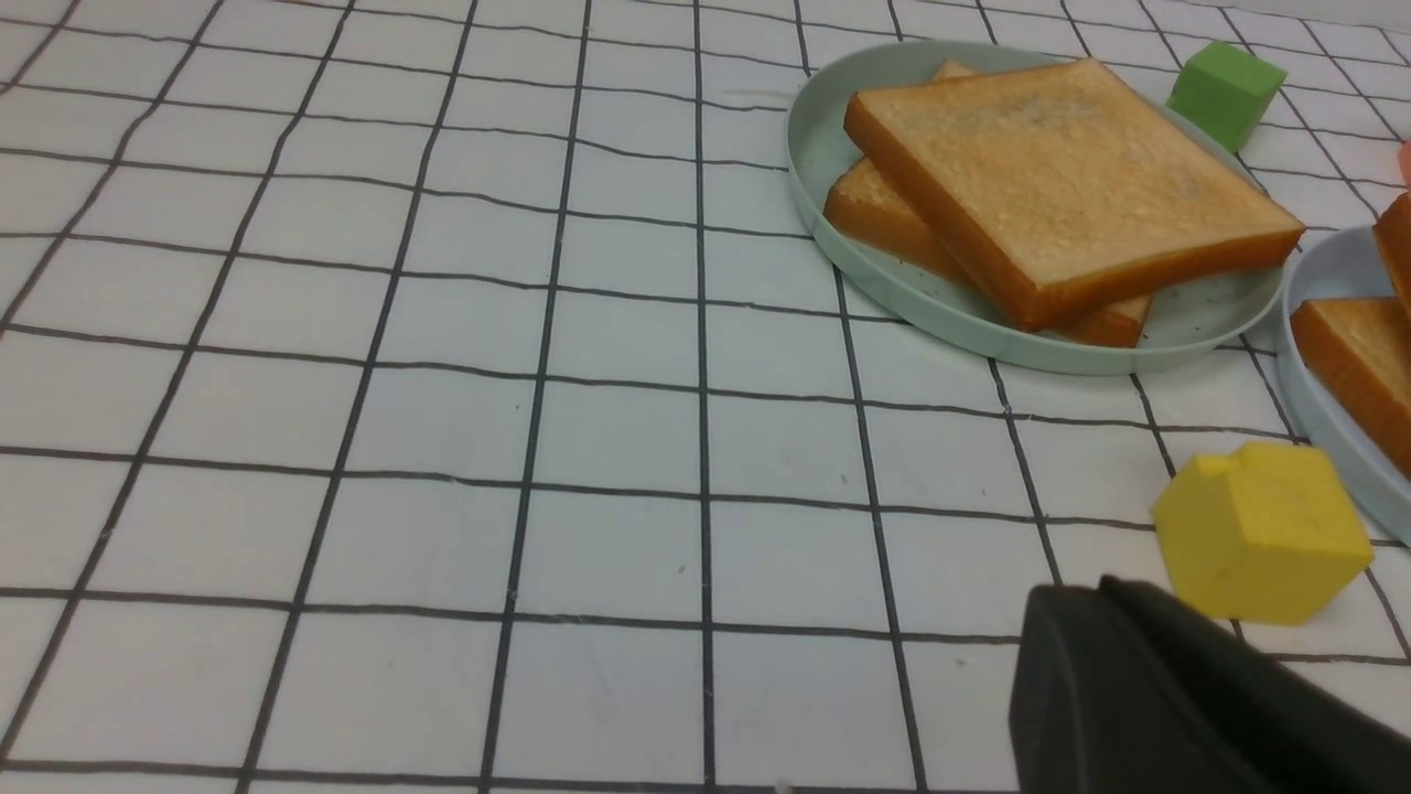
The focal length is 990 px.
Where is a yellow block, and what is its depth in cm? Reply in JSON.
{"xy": [1260, 529], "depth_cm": 24.3}
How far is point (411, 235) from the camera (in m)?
0.32
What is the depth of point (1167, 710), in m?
0.09
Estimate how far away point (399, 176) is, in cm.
34.1
